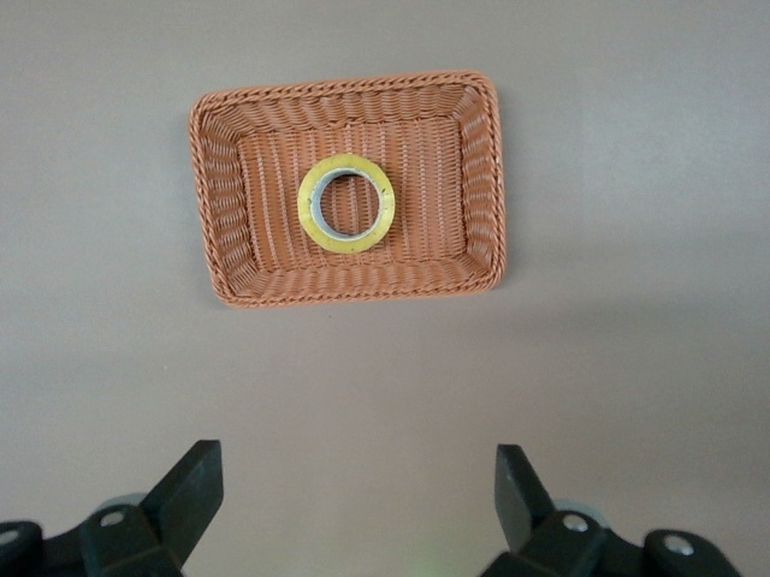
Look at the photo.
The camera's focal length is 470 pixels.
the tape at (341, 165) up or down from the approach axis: up
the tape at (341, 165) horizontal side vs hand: left
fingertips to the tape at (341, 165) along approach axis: 15.1 inches
